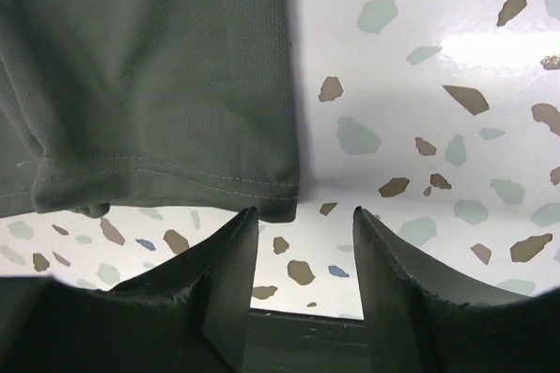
the grey cloth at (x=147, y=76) distance (gripper tips) - 0.088 m
